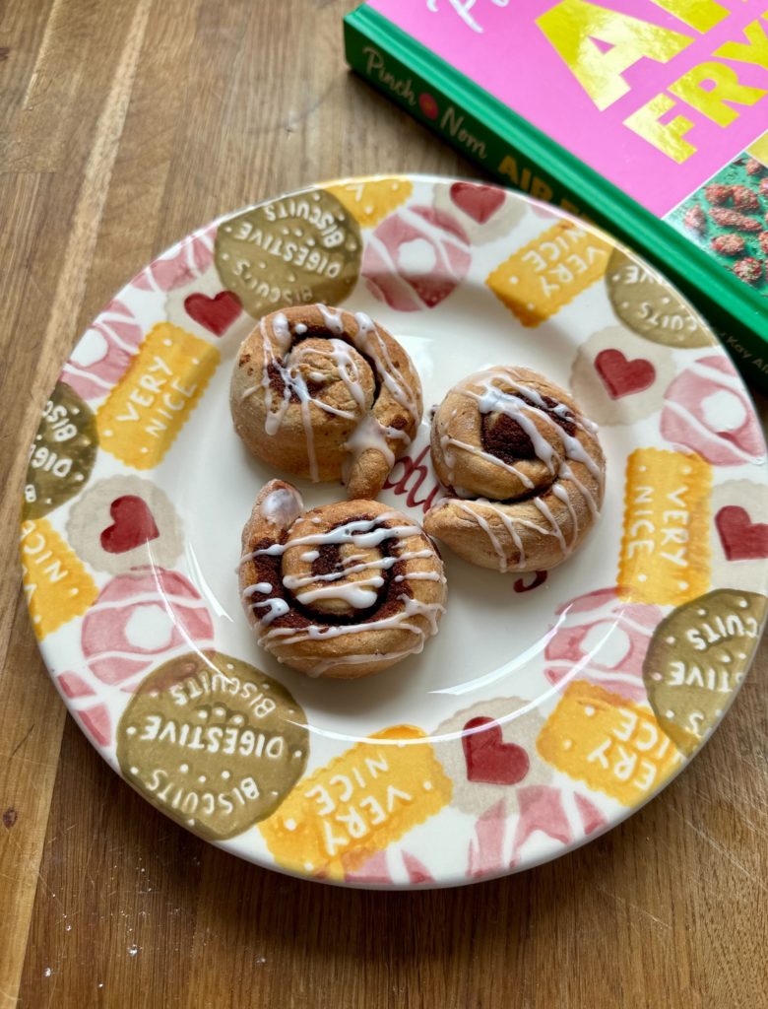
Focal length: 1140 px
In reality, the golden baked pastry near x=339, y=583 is 6.0 centimeters wide.
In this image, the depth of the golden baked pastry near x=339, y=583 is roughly 32.3 centimeters.
